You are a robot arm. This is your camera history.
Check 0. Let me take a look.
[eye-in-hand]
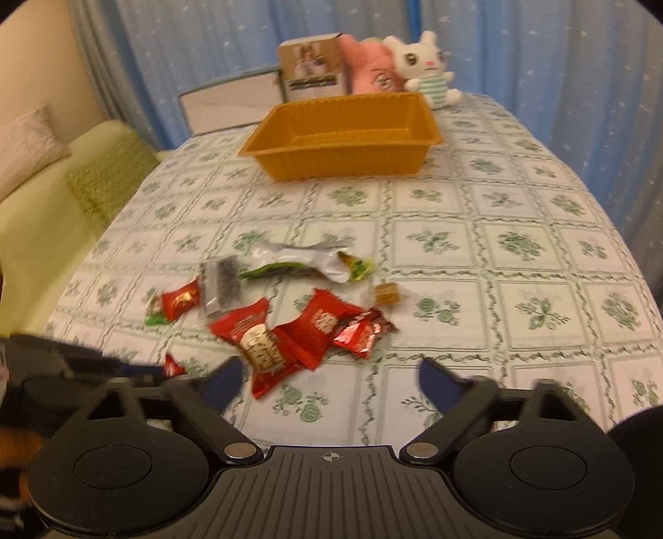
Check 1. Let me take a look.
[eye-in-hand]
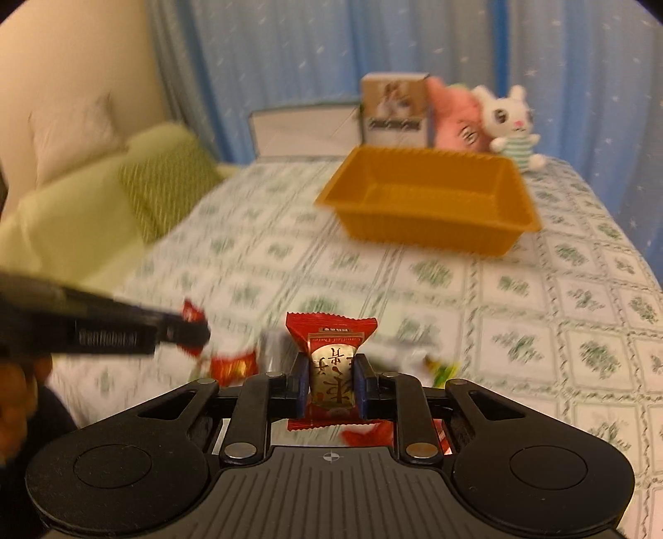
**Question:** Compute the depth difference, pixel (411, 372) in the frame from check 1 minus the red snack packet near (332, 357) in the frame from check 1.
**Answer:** Behind the red snack packet near (332, 357) in the frame from check 1, at a greater camera distance, sits pixel (411, 372) in the frame from check 1, by 10.0 centimetres.

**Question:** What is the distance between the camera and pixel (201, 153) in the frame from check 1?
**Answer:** Along the camera's viewing axis, pixel (201, 153) in the frame from check 1 is 123.7 centimetres out.

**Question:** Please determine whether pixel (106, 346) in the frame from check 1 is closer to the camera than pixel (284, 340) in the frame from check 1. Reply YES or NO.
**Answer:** YES

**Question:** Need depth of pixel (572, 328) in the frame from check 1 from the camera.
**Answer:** Relative to the camera, pixel (572, 328) in the frame from check 1 sits at a depth of 25.2 centimetres.

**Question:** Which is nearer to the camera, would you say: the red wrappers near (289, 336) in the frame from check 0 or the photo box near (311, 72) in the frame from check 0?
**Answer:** In the depth comparison of the red wrappers near (289, 336) in the frame from check 0 and the photo box near (311, 72) in the frame from check 0, the closer one is the red wrappers.

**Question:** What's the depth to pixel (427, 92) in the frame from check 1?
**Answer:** Pixel (427, 92) in the frame from check 1 sits 51.5 centimetres from the camera.

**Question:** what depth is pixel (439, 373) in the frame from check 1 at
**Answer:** The z-distance from the camera to pixel (439, 373) in the frame from check 1 is 23.2 centimetres.

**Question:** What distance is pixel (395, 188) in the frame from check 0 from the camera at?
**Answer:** The camera is separated from pixel (395, 188) in the frame from check 0 by 38.3 centimetres.

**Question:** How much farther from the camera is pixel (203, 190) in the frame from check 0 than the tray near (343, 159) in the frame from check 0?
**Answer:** From the viewpoint, pixel (203, 190) in the frame from check 0 is farther than the tray near (343, 159) in the frame from check 0 by approximately 8.3 centimetres.

